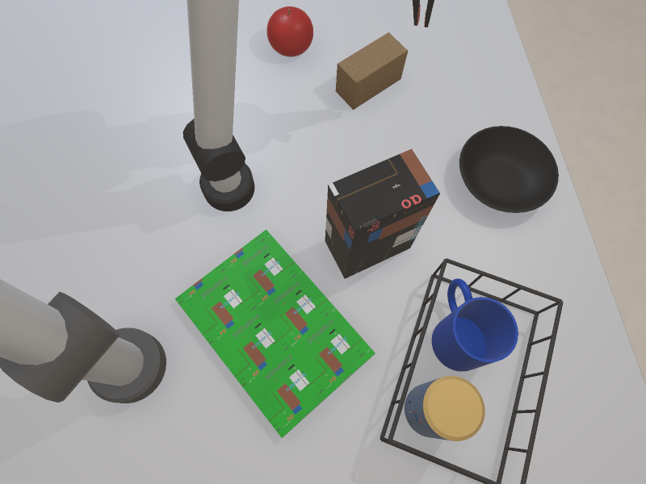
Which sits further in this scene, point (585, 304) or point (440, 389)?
point (585, 304)

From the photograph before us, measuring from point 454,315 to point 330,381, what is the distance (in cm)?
18.2

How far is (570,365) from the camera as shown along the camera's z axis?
636 mm

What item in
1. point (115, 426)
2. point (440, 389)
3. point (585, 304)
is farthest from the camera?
point (585, 304)

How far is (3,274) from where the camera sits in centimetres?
66.9

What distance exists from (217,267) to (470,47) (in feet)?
1.908

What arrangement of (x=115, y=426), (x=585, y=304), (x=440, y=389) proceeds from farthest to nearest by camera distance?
(x=585, y=304) → (x=115, y=426) → (x=440, y=389)

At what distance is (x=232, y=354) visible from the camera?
0.620 m

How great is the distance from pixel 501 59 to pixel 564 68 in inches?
52.52

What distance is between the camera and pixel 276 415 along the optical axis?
0.594 meters

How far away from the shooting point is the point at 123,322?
64.8 centimetres

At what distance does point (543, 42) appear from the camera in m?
1.956

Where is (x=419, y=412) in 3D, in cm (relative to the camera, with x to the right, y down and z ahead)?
(10.7, 18.9, 52.2)

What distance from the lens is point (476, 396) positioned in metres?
0.503

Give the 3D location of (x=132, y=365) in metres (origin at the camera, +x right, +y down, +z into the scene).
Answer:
(-0.227, 0.146, 0.559)

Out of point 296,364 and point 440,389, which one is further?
point 296,364

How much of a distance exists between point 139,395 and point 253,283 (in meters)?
0.200

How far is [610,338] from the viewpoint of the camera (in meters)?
0.650

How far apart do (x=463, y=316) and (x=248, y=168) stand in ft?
1.223

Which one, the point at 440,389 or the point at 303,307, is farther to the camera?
the point at 303,307

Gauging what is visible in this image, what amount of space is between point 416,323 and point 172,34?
64.5 cm

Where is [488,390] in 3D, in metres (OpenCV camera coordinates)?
(0.219, 0.196, 0.623)

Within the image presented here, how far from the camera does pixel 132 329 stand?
24.07 inches
